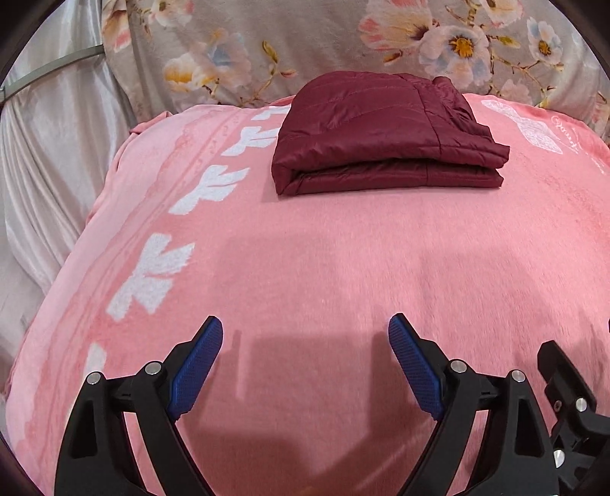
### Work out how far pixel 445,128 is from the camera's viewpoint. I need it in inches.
Somewhere near 7 in.

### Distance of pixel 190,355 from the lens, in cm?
Approximately 8 cm.

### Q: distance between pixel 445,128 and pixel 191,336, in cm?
Just about 28 cm.

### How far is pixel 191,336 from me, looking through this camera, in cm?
Somewhere near 14 cm.

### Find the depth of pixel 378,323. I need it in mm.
127 mm or so.

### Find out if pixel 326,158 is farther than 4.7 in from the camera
Yes.

